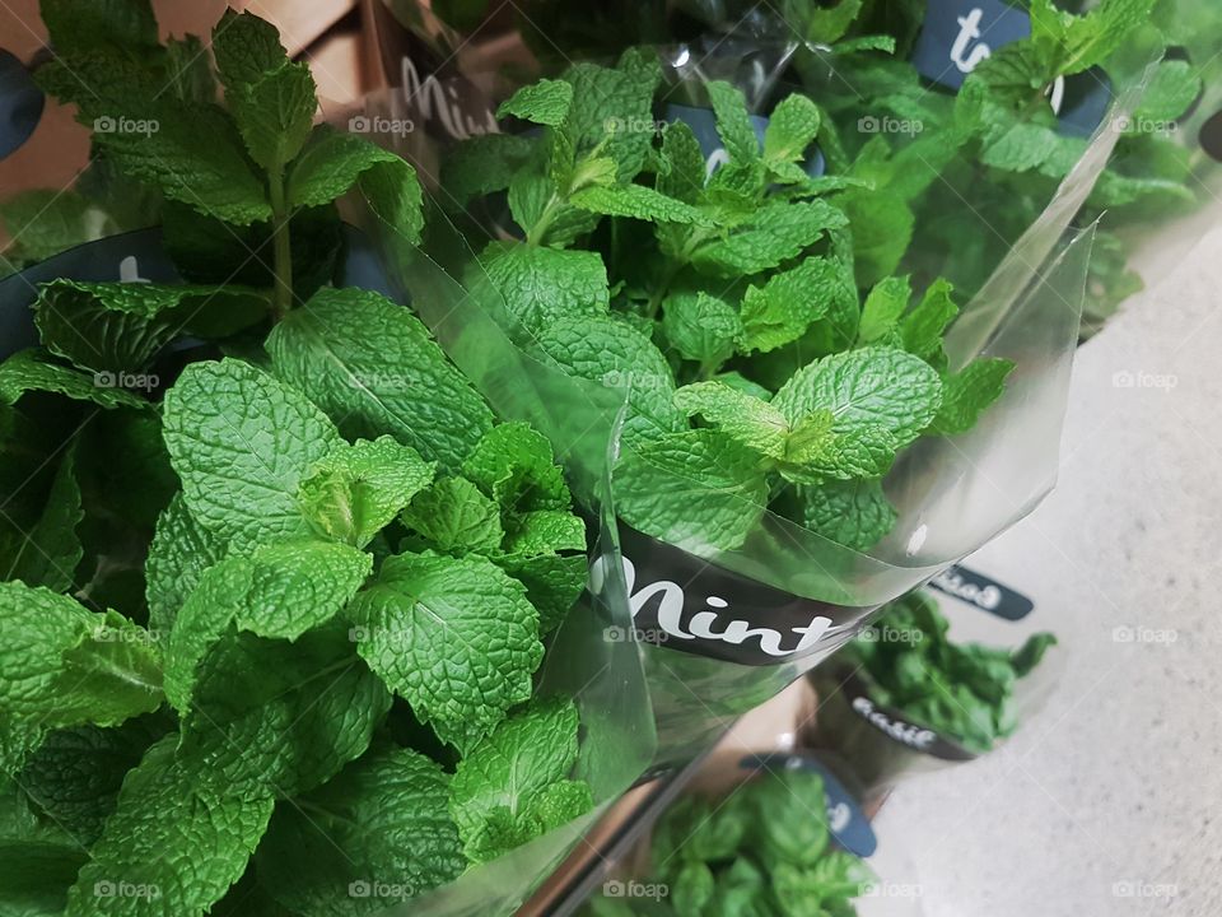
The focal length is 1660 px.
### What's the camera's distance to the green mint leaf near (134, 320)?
43.9 centimeters

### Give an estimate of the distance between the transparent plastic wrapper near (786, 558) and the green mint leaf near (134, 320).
18.8 centimeters

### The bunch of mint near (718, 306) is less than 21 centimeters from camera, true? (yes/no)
no

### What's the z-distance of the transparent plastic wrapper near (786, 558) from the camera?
46.3 centimeters

